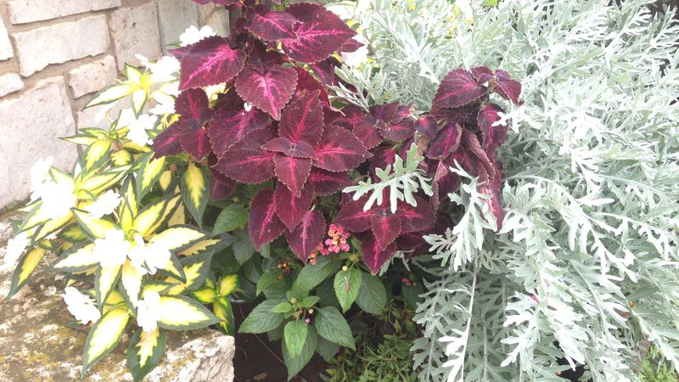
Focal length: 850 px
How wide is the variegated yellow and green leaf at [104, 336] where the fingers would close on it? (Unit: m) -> 0.037 metres.
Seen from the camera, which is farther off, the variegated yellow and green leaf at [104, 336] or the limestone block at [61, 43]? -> The limestone block.
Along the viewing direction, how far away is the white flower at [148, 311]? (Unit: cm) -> 105.1 centimetres.
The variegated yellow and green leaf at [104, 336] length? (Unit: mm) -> 96 millimetres.
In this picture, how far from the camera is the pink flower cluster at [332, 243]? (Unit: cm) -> 114.7 centimetres.
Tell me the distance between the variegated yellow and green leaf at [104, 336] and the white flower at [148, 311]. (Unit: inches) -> 2.4 inches.
